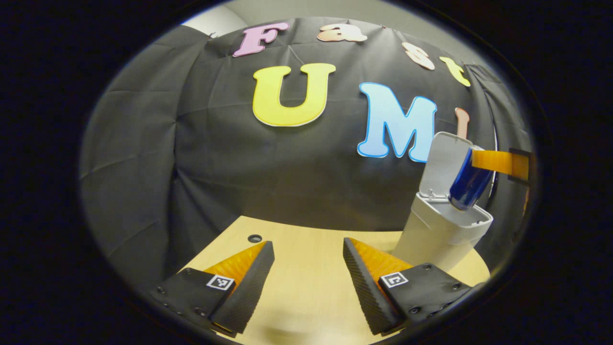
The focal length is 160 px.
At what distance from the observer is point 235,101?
0.527 meters

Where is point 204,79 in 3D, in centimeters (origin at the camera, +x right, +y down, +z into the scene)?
(-54.2, -58.6, 50.9)

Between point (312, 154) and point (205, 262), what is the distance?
57.4cm

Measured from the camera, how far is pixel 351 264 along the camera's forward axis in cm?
10.6

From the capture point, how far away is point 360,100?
1.551 feet

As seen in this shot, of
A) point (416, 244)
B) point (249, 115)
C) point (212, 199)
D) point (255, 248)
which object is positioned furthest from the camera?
point (212, 199)

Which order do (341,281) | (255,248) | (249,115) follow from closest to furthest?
1. (255,248)
2. (341,281)
3. (249,115)

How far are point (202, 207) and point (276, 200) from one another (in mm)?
458

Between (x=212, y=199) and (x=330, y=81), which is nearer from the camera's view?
(x=330, y=81)

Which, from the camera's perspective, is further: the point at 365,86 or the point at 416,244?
the point at 365,86

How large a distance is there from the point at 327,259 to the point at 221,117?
0.765m

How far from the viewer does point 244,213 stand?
655 mm

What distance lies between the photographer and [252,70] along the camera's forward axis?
1.600 ft

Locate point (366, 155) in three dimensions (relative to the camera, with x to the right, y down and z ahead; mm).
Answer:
(216, -88, 515)

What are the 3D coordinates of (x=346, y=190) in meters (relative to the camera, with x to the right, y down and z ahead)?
(0.149, 0.059, 0.560)

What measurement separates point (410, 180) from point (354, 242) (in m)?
0.536

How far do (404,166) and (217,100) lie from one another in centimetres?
86.0

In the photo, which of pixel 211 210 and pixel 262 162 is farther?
pixel 211 210

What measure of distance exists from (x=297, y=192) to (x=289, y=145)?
20.4 cm

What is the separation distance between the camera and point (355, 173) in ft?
1.764

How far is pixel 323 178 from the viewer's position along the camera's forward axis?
0.561 m

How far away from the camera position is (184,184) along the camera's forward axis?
2.182ft

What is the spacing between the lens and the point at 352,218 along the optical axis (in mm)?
586
